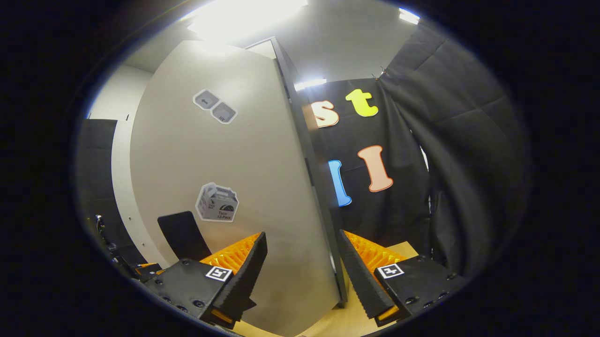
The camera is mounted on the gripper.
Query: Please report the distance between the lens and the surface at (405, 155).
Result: approx. 80.4 centimetres
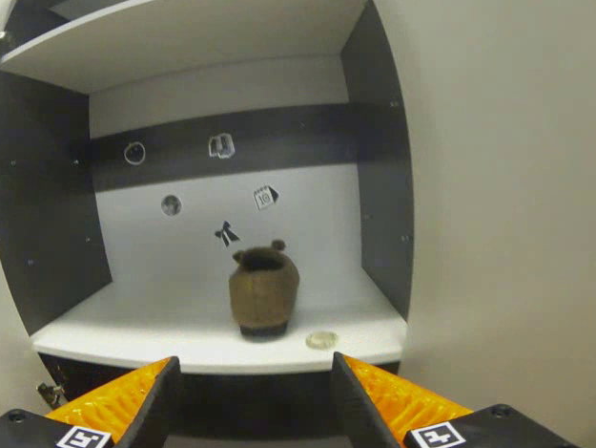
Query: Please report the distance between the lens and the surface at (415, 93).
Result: approx. 22.9 centimetres
